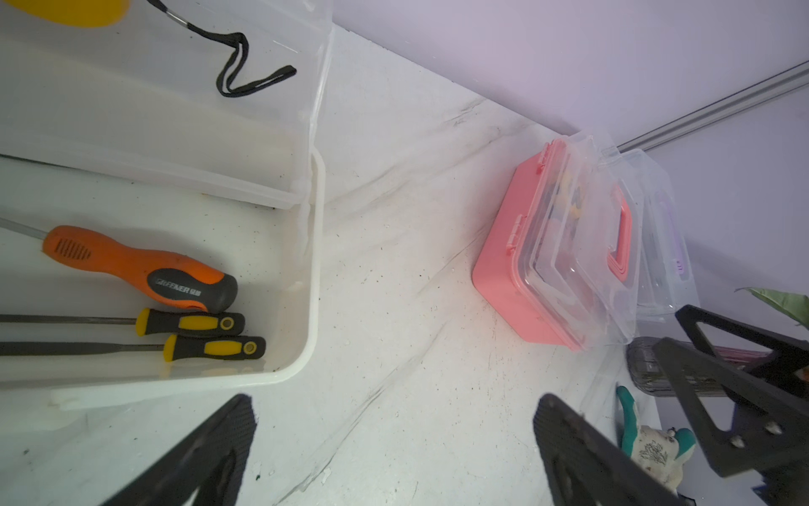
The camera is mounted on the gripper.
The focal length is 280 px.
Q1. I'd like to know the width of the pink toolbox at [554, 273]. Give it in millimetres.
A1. ~222 mm.

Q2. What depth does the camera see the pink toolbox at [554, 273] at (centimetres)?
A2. ~30.3 cm.

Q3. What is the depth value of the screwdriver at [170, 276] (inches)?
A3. ~7.0 in.

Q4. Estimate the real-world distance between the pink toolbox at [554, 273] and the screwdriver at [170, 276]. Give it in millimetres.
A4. ~335 mm.

